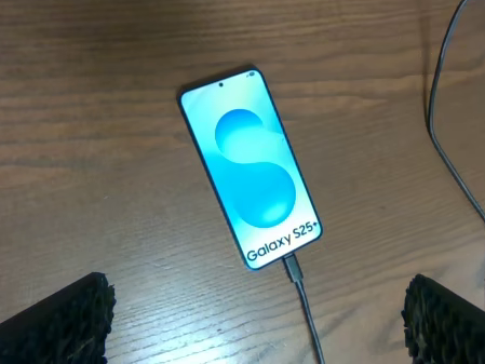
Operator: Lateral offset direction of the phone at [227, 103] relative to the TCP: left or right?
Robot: left
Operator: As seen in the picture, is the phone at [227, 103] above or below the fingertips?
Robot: above
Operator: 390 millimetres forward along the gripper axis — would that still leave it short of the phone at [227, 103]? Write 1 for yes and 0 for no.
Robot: 0
